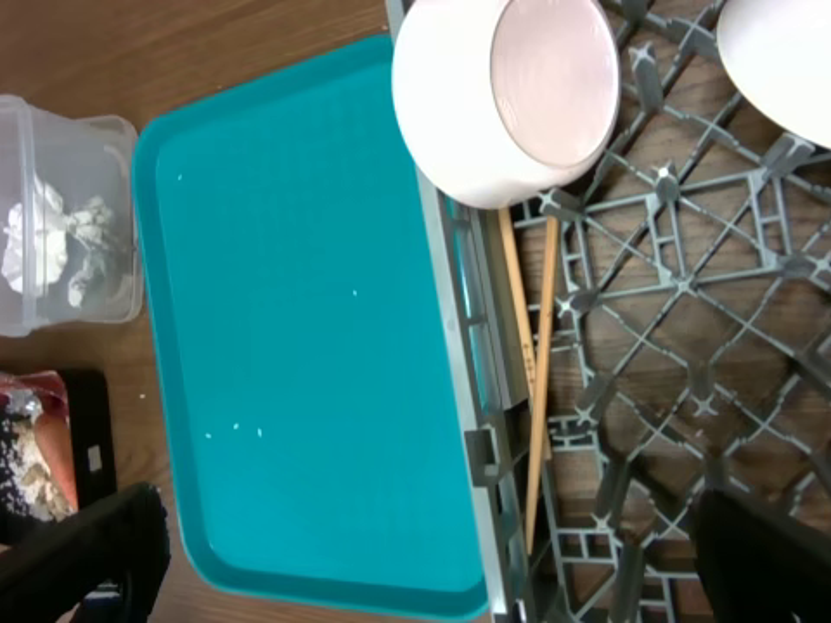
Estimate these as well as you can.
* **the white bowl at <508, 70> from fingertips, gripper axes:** 3.1 cm right, 6.5 cm up, 18.7 cm forward
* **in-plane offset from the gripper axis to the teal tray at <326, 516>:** 8.5 cm left, 26.3 cm down
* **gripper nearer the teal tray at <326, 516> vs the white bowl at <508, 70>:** The white bowl
